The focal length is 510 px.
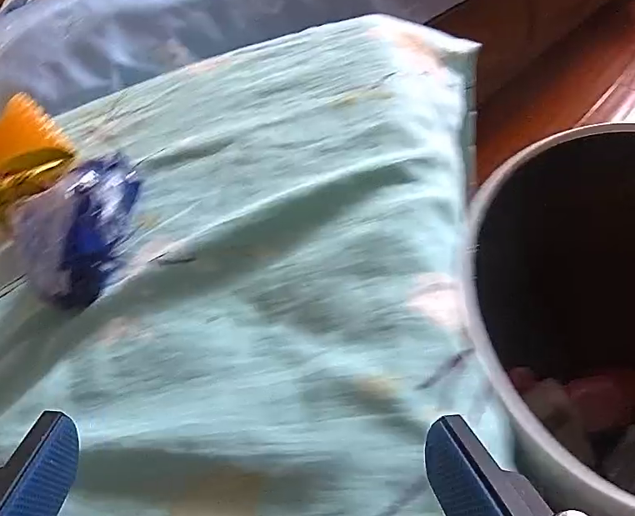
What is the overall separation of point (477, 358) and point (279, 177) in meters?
0.13

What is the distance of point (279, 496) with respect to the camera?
0.441ft

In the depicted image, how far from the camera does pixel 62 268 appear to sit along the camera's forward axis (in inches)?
8.12

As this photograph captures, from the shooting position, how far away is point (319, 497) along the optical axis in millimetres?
130

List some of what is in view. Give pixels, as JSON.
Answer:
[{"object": "bin", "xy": [553, 433]}]

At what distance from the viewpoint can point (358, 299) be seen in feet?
0.59

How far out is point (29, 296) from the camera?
0.811ft

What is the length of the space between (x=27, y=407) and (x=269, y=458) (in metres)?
0.12

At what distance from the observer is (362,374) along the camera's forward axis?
15.5 centimetres

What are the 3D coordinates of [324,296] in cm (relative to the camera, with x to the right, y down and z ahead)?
(0.3, 1.4, 18.6)

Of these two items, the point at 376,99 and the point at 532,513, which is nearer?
the point at 532,513

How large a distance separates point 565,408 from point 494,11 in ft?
2.81

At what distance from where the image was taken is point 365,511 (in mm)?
124

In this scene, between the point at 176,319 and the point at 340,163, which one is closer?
the point at 176,319

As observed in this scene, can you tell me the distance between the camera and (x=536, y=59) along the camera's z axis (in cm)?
113.6

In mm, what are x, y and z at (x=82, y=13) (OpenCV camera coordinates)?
(-278, -305, 531)

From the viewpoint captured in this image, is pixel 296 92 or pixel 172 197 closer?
pixel 172 197

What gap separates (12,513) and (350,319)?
0.12 m
